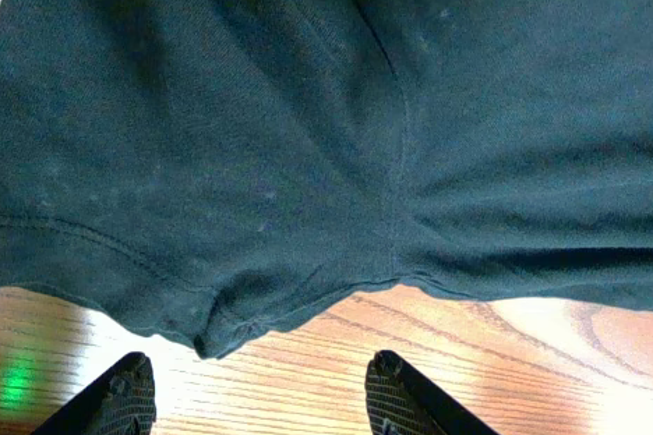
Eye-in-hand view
What's the image-vertical offset of the black garment located at (x=275, y=137) from the gripper's line in the wrist camera?
(1) 3.3 centimetres up
(2) 3.3 centimetres down
1
Distance from the jaw tips to the black garment located at (x=275, y=137) along the approach axis?
(1) 6.2 centimetres
(2) 8.8 centimetres
1
Sideways distance, fingertips to the black garment located at (x=275, y=137)?
0.5 centimetres to the right
